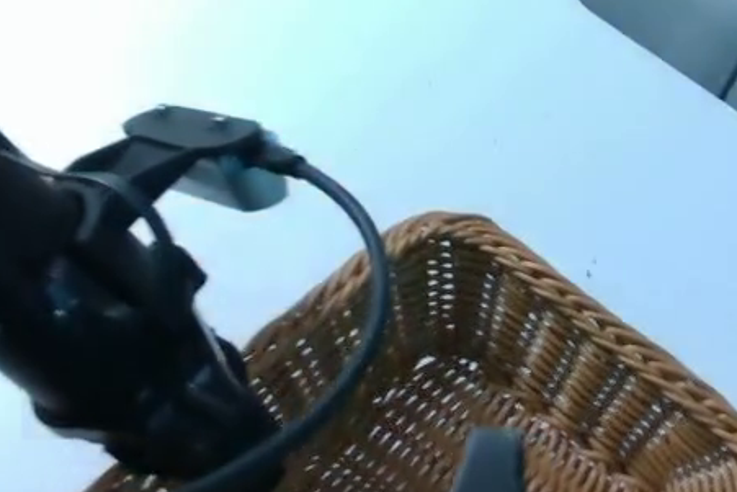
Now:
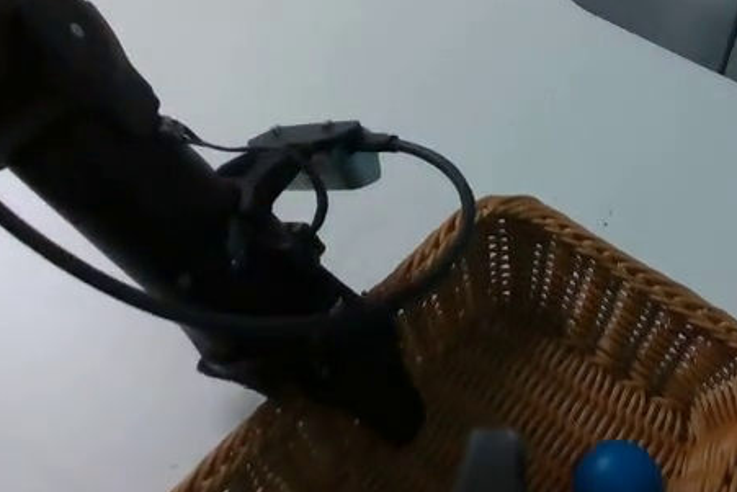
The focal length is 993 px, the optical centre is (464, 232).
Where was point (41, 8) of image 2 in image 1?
moved
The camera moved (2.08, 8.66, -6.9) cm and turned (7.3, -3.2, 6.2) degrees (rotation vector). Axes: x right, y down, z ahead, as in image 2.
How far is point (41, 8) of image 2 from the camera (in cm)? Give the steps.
Match in image 1: it moved, so can't triangulate
Depth by eye: about 34.8 cm
